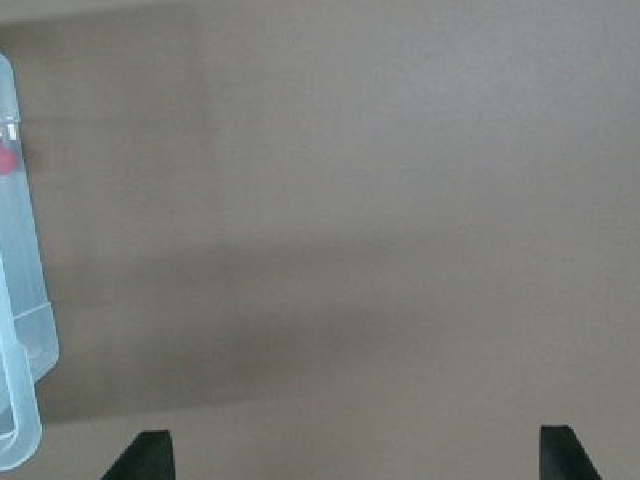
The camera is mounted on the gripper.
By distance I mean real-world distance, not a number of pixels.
**how far apart the spot at pixel (x=510, y=413) and the spot at pixel (x=199, y=366)**
13.2 inches.

**How much is the distance from the spot at pixel (x=58, y=394) to the spot at pixel (x=371, y=195)?**
15.8 inches.

**dist the spot at pixel (x=405, y=114) to the spot at pixel (x=409, y=299)?**
7.5 inches.

**How far away from the viewer does the spot at pixel (x=409, y=299) sit?**
25.4 inches.

